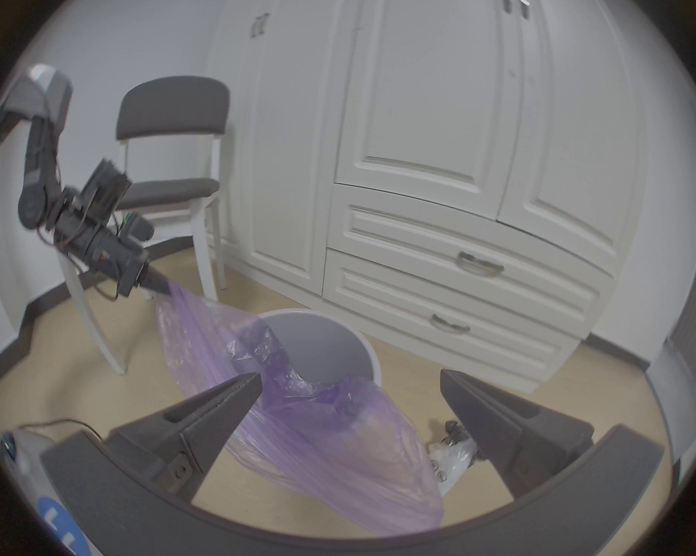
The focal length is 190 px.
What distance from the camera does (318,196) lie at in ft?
1.70

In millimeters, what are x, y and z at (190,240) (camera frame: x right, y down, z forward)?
(-985, -234, 999)

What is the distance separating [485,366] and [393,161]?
62.3 cm

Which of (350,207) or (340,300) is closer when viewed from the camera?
(350,207)

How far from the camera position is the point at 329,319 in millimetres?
329

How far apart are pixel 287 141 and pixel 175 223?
15.66 inches

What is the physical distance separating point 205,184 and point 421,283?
20.80 inches

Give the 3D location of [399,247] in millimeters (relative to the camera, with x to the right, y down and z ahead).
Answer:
(128, -77, 472)

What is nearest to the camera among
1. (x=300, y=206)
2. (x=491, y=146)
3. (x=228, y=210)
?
(x=491, y=146)

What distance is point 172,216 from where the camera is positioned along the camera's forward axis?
26.2 centimetres

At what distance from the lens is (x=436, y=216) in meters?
0.40

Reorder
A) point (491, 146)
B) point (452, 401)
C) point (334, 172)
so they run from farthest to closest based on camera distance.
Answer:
point (334, 172) → point (491, 146) → point (452, 401)

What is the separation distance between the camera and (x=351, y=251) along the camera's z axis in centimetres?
53.7

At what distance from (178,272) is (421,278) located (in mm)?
1059

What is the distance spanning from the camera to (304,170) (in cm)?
50.4

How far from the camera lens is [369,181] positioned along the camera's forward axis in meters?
0.44

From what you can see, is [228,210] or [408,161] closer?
[408,161]

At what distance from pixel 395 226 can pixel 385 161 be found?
0.16 m

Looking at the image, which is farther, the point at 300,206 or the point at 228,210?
the point at 228,210

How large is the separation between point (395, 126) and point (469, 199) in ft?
0.76

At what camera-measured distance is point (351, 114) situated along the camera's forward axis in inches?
15.35

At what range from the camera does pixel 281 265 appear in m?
0.69

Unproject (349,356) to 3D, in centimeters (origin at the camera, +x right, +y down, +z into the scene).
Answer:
(0.2, 13.4, 31.8)
